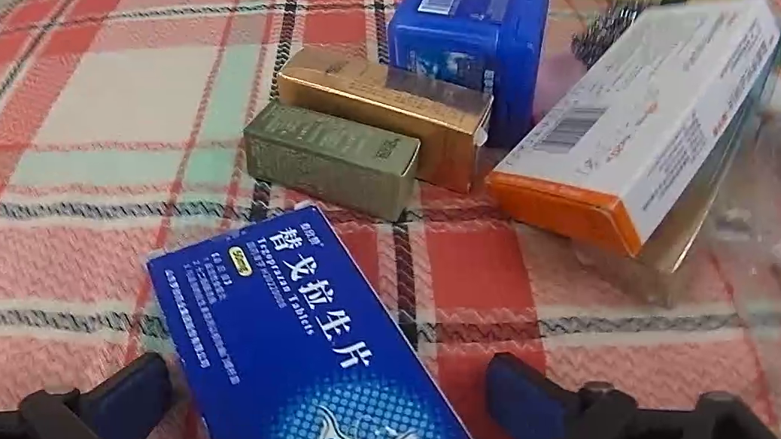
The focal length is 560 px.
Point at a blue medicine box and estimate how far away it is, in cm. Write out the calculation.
Location: (323, 413)
Edges: (209, 431), (407, 341)
Size in the image = √((407 − 209)² + (431 − 341)²) = 217 px
Real size ≈ 5.3 cm
Depth = focal length × real size / size in the image = 560 × 5.3 / 217 = 13.7 cm
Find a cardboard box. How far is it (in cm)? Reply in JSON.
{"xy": [445, 115], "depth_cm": 19.0}
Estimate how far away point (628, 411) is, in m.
0.083
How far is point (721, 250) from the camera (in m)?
0.175
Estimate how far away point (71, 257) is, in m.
0.186
